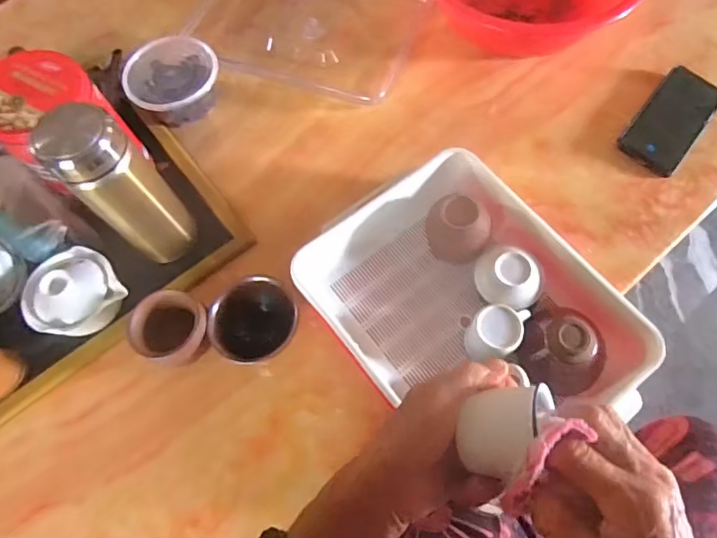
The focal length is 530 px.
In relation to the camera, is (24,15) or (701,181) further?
(24,15)

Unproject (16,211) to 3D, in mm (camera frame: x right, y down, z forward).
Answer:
(-341, -60, 563)

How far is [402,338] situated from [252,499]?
0.205m

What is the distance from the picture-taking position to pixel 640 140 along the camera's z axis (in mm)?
611

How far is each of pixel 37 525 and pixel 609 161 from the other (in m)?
0.694

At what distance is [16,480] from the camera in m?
0.529

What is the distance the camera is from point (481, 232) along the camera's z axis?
21.33 inches

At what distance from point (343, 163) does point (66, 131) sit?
30.1 centimetres

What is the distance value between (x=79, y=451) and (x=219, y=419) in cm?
12.9

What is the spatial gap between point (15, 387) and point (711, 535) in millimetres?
680

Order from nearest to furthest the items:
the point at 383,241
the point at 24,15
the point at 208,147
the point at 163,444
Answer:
the point at 163,444 → the point at 383,241 → the point at 208,147 → the point at 24,15

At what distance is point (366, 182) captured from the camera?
646 millimetres

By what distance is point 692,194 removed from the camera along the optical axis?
0.590 meters

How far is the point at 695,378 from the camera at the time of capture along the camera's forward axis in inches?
43.20

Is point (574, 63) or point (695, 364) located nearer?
point (574, 63)

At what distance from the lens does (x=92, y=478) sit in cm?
52.9

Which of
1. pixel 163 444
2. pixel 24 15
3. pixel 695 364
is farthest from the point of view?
pixel 695 364

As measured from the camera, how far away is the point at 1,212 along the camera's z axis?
551 millimetres

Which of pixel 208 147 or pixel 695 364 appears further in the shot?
pixel 695 364

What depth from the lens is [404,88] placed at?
66.9 centimetres

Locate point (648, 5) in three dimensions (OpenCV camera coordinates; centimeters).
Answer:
(41.5, -37.7, 70.7)

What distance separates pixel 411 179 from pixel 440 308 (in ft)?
0.467

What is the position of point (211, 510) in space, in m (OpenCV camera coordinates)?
(-0.133, 0.220, 0.520)
